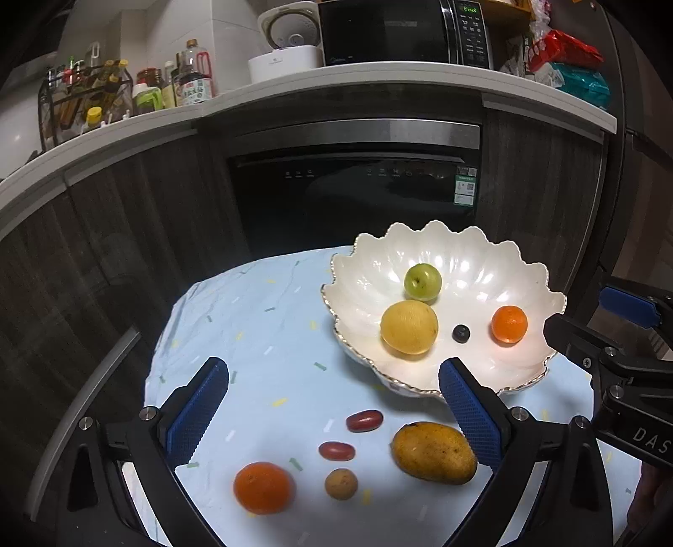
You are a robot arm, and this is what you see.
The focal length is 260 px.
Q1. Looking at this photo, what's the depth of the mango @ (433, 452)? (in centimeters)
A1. It's roughly 15.3 centimeters from the lens.

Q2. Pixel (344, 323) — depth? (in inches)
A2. Roughly 10.0 inches from the viewpoint.

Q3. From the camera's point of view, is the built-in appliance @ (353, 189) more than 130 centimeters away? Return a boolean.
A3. false

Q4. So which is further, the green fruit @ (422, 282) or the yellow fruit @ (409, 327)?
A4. My answer is the green fruit.

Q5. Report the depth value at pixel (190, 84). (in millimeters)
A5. Its depth is about 463 millimeters.

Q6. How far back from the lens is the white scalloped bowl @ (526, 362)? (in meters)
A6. About 0.202 meters from the camera.

